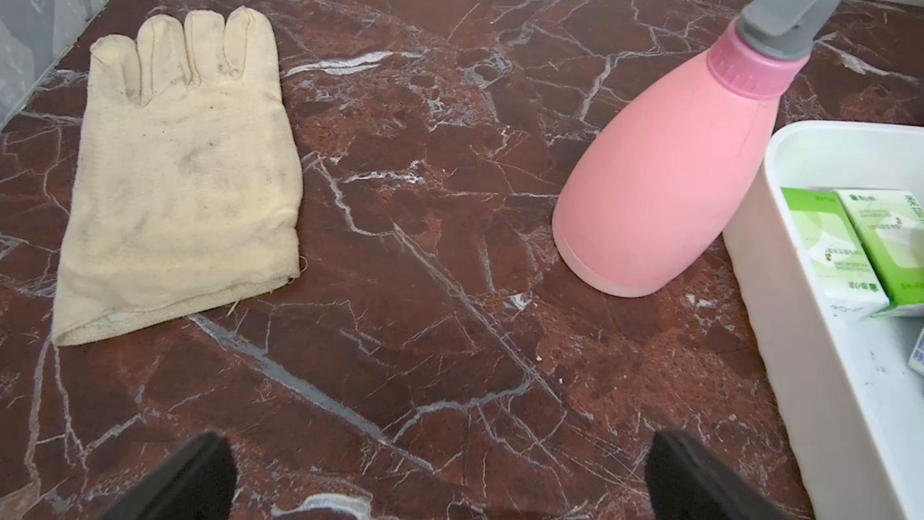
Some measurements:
<question>Should a hand pushing the glove toward the gripper rest on its left side, camera's view?
(a) no
(b) yes</question>
<answer>(b) yes</answer>
<question>Suppose the glove stays put and the gripper edges right from the camera's view. Does the gap between them shrink?
(a) yes
(b) no</question>
<answer>(b) no</answer>
<question>Would the box at (842, 269) mostly fit inside a crop of the image's right half?
(a) yes
(b) no</question>
<answer>(a) yes</answer>
<question>If each half of the frame held a separate inventory, which half's inventory, left or right, would be missing the pink spray bottle at (656, 187)?
(a) left
(b) right</question>
<answer>(a) left</answer>
